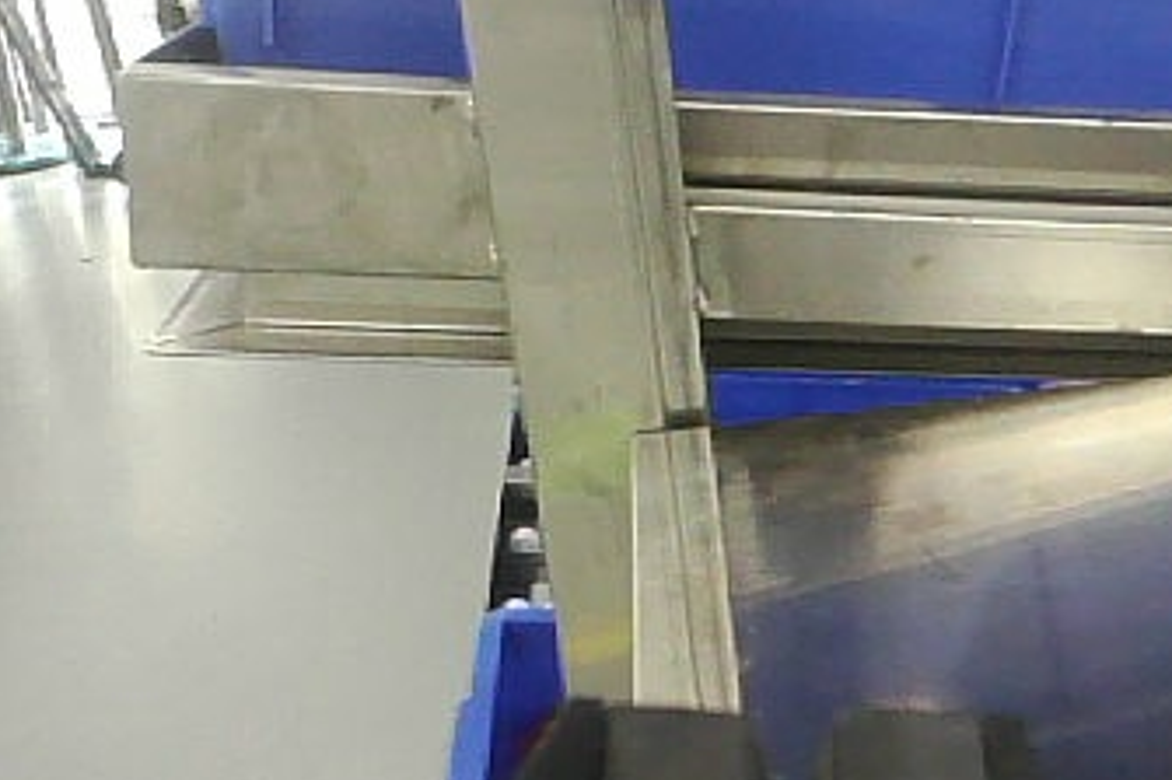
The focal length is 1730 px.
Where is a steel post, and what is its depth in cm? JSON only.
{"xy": [575, 176], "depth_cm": 55.0}
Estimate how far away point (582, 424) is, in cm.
57.9
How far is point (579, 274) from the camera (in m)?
0.561
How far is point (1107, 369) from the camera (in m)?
0.613
